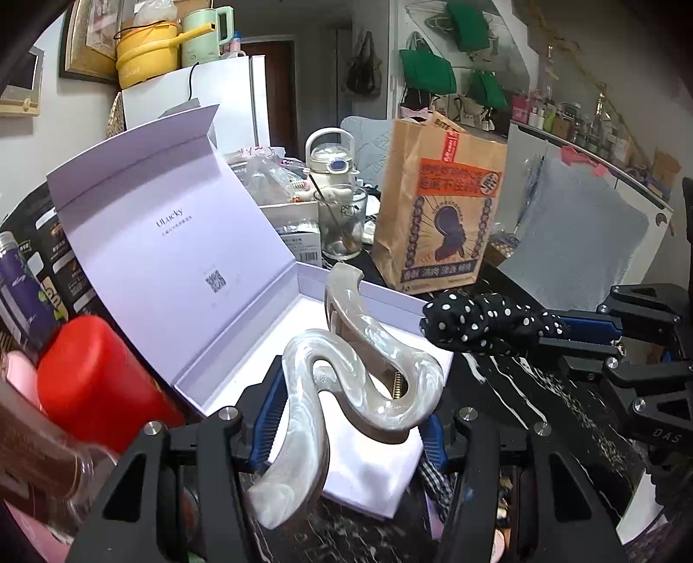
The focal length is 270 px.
Check: the black marble table at (542, 403) nearer than 40cm to camera? Answer: Yes
Tell me if the scrunchie at (490, 322) is nearer to the camera than 4cm. Answer: No
Please compute the straight-line distance between the scrunchie at (490, 322) and point (157, 261). I need it in cm. Just the number. Answer: 27.8
40cm: is the open lilac box at (243, 338) farther than that from the camera? Answer: No
Quick check: how far is the open lilac box at (243, 338) from the brown paper bag at (438, 221) in cm? Just the number. Answer: 27.5
Tell me the distance from the camera to the brown paper bag at (438, 221). I need it in cm. Just the number. Answer: 31.3
